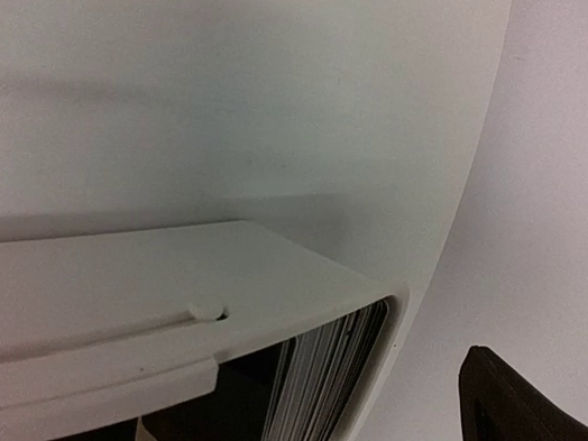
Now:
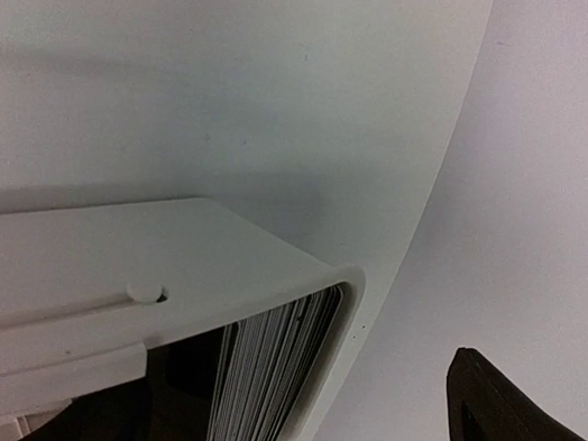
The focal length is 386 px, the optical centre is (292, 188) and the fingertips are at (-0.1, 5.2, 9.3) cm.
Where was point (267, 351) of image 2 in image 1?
[319, 364]
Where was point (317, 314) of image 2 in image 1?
[364, 328]
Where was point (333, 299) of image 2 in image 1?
[380, 312]
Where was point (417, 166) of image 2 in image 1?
[444, 184]
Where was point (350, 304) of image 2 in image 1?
[395, 317]
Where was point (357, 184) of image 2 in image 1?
[387, 203]
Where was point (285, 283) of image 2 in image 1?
[338, 299]
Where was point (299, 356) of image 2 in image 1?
[347, 368]
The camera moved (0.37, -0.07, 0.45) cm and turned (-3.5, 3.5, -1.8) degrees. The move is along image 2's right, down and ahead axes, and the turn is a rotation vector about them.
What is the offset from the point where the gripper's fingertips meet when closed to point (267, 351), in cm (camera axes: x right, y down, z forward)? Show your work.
In image 1: (319, 364)
Lens distortion: too large to triangulate
Depth ≈ 9.2 cm
Right of the camera ≈ -0.6 cm
Down from the camera ≈ 4.1 cm
From the fingertips = (right, down, depth) - fingertips = (-0.6, 4.1, 9.2) - (-0.1, 5.2, 9.3) = (-0.5, -1.1, -0.1) cm
Between the fingers? maybe
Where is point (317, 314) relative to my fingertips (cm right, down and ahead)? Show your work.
In image 1: (364, 328)
Lens distortion: too large to triangulate
Depth ≈ 10.0 cm
Right of the camera = (x - centre x) × depth / focal length = (317 - 292) × 10.0 / 386 = 0.6 cm
Down from the camera = (y - centre y) × depth / focal length = (314 - 188) × 10.0 / 386 = 3.3 cm
From the fingertips = (right, down, depth) - fingertips = (0.6, 3.3, 10.0) - (-0.1, 5.2, 9.3) = (0.7, -1.9, 0.7) cm
Between the fingers? maybe
